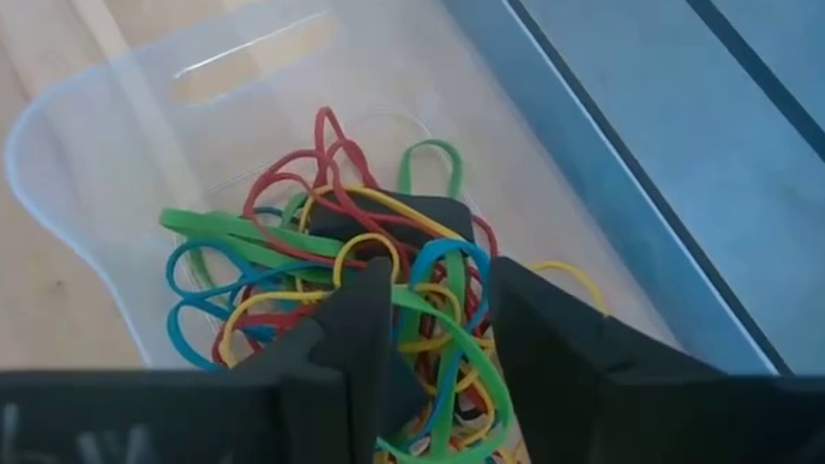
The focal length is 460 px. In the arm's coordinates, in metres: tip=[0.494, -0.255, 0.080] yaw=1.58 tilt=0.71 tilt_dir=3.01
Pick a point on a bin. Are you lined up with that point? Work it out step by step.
Bin: at (93, 124)
Spot straight below the gripper: (409, 309)
Offset right in the image ~ -0.129 m
Offset up in the image ~ 0.081 m
Image right, in the arm's axes = (cos(yaw), sin(yaw)) = (cos(1.58), sin(1.58)) = (-0.009, 1.000)
Image up, in the arm's axes = (-sin(yaw), cos(yaw)) = (-1.000, -0.009)
Move = offset right * image right + offset up * image up = -0.129 * (-0.009, 1.000) + 0.081 * (-1.000, -0.009) = (-0.080, -0.130) m
Goal = tip + move = (0.494, -0.255) + (-0.080, -0.130) = (0.414, -0.385) m
Distance to move = sqrt((-0.080)**2 + (-0.130)**2) = 0.153 m
Lined up (within 0.02 m)? 0.153 >= 0.02, so no
